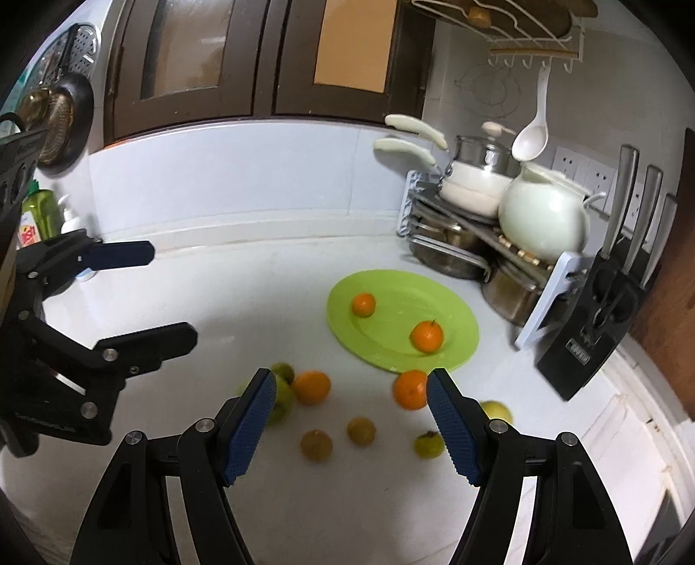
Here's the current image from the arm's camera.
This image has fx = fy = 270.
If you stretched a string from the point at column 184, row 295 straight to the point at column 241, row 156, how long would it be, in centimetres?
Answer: About 28.4 cm, straight-line.
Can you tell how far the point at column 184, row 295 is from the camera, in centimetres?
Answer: Around 36.6 cm.
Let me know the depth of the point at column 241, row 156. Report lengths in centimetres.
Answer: Maybe 43.4 cm.
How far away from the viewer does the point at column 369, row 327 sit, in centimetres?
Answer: Maybe 35.9 cm.
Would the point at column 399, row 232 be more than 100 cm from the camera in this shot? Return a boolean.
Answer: false
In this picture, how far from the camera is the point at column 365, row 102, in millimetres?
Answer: Roughly 493 mm.
